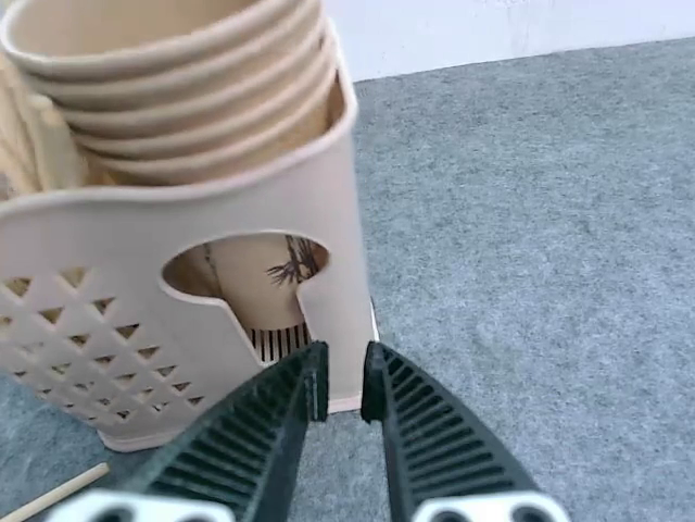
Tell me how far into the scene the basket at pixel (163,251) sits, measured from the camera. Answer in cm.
About 12.7 centimeters.
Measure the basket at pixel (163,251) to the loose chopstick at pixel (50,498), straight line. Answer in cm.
About 16.9 centimeters.
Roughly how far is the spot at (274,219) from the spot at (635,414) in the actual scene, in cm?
About 20.0 centimeters.
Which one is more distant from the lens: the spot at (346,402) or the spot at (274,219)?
The spot at (346,402).
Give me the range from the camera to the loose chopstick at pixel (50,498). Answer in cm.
About 22.0 centimeters.
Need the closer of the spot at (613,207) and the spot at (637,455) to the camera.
The spot at (637,455).
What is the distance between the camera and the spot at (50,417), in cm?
About 25.0 centimeters.
